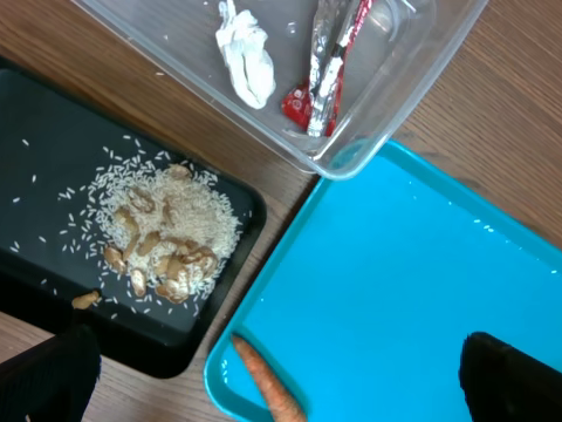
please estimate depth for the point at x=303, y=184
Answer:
about 13.9 inches
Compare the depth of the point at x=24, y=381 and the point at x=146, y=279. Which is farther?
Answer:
the point at x=146, y=279
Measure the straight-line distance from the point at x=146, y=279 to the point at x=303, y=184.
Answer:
about 6.6 inches
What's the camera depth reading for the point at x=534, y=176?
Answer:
about 14.6 inches
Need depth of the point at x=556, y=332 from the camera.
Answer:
about 15.6 inches
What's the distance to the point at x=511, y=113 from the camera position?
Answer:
about 14.2 inches
